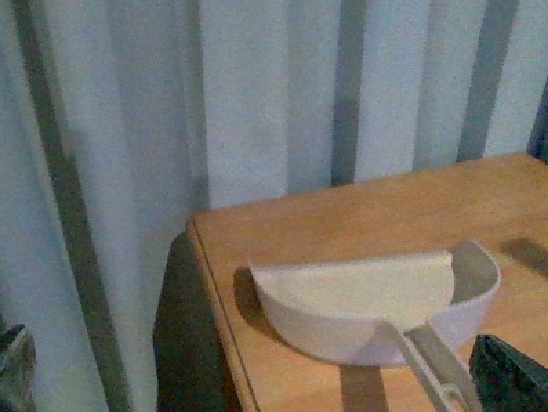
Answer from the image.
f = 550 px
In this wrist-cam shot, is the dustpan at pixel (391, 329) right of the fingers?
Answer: yes
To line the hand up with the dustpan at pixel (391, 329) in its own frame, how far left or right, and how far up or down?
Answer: right: 5.4 in, down: 8.0 in
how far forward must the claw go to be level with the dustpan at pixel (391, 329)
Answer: 9.8 in
